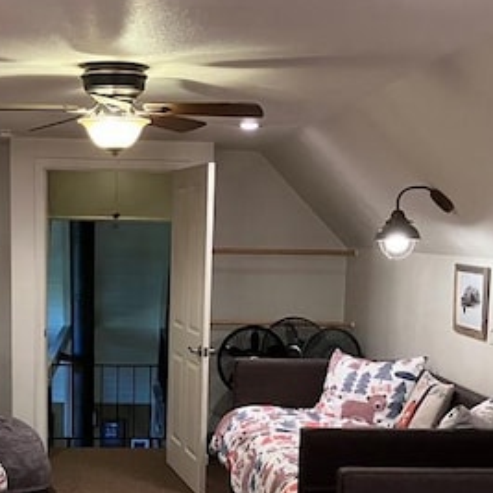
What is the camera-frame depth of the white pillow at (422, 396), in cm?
445.3
